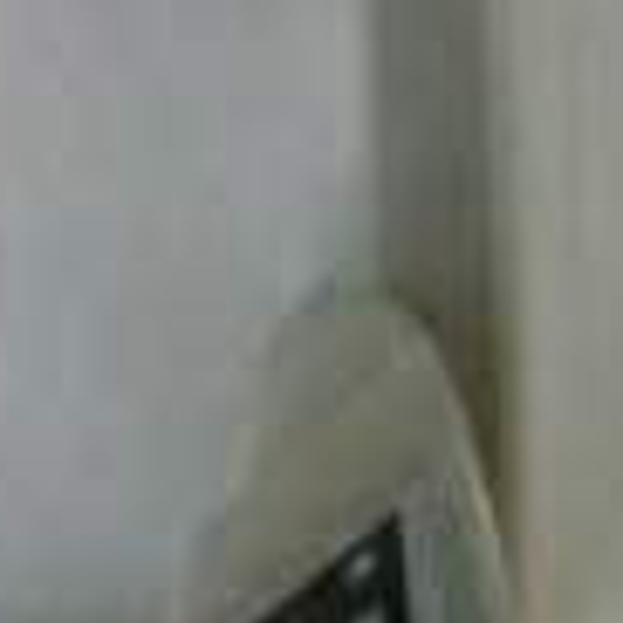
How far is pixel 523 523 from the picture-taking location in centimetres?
12.4

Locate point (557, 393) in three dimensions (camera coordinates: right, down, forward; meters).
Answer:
(0.028, 0.005, 0.120)

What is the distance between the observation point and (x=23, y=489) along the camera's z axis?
0.490 ft

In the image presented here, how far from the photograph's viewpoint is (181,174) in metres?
0.14

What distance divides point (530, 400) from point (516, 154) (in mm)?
16

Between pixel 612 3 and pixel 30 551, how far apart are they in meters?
0.09

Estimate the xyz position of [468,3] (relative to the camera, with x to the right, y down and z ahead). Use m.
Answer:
(0.021, -0.023, 0.140)

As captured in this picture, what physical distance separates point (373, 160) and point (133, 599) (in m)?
0.05

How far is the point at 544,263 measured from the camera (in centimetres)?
11.8

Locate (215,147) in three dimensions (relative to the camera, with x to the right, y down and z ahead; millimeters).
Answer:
(-13, -12, 143)

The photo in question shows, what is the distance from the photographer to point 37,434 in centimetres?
14.8

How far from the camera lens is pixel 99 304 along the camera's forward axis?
0.15 meters

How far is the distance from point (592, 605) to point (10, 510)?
7.8 cm

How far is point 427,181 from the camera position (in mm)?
143

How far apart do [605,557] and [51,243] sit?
75 mm

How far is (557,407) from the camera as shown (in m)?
0.12

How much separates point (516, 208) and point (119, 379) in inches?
2.25

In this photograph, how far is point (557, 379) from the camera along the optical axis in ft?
0.39
